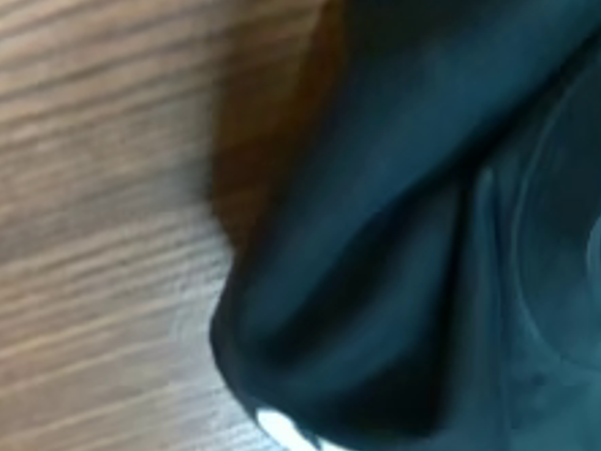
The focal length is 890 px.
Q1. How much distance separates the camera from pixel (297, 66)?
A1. 18.9 cm, roughly.

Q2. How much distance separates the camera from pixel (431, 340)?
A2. 15.5 cm, roughly.

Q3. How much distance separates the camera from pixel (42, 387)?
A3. 22.0 cm, roughly.

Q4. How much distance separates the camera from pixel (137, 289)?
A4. 21.0 cm, roughly.

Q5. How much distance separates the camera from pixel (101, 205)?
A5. 20.1 cm, roughly.

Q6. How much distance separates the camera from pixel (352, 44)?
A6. 17.0 cm, roughly.

